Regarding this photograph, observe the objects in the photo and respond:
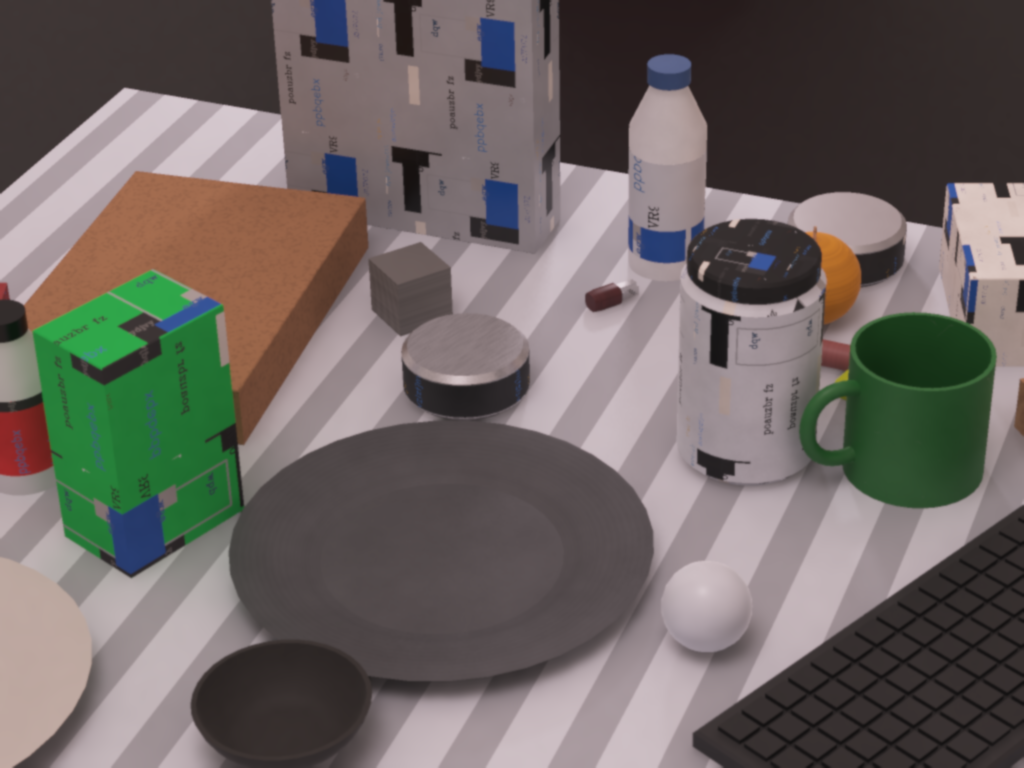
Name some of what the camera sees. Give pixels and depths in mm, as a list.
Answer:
- bottle (665, 172): 1633 mm
- bowl (281, 704): 1306 mm

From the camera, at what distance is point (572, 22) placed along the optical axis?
3.523m

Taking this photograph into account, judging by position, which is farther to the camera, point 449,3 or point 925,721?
point 449,3

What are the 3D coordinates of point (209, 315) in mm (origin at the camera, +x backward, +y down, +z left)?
(-1374, -40, 177)

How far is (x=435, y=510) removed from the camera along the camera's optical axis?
1.453 metres

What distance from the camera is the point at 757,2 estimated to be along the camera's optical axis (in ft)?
11.708

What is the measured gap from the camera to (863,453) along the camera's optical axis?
57.12 inches

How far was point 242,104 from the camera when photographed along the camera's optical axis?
3.319m

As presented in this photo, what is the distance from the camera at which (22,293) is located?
168.6 centimetres

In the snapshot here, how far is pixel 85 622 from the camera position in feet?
4.404

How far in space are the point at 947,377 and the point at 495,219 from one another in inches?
15.05

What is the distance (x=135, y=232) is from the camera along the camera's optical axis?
1.669 m

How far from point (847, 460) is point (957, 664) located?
0.633ft

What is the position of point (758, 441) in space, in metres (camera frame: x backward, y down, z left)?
(-1.449, 0.036, -0.152)

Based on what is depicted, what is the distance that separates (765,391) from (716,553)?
10.3 centimetres

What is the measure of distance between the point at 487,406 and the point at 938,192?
5.448 ft

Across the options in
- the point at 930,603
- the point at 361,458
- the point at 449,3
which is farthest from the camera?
the point at 449,3
